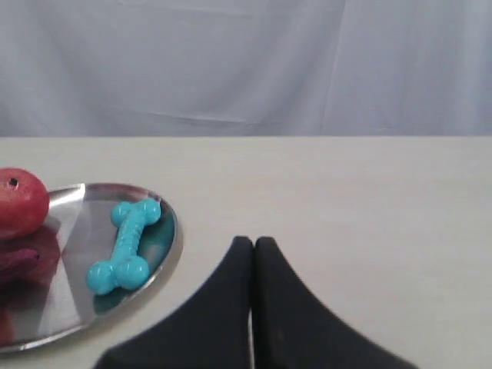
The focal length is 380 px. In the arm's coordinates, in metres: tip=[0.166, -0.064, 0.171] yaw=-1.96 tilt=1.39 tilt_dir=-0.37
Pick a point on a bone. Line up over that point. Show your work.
Bone: at (124, 244)
Where the gripper would land: below the picture
Error right in the picture: about -0.142 m
Error up in the picture: about 0.223 m
Picture right, in the arm's axes = (cos(yaw), sin(yaw)) = (cos(-1.96), sin(-1.96)) = (-0.379, -0.925)
Picture up, in the arm's axes = (-sin(yaw), cos(yaw)) = (0.925, -0.379)
Move = error right * picture right + error up * picture up = -0.142 * (-0.379, -0.925) + 0.223 * (0.925, -0.379) = (0.260, 0.047) m
Goal = tip + move = (0.166, -0.064) + (0.260, 0.047) = (0.426, -0.017) m
Length of the move = sqrt(0.260^2 + 0.047^2) = 0.264 m
Lined up before moving (within 0.02 m)? 0.264 >= 0.02, so no
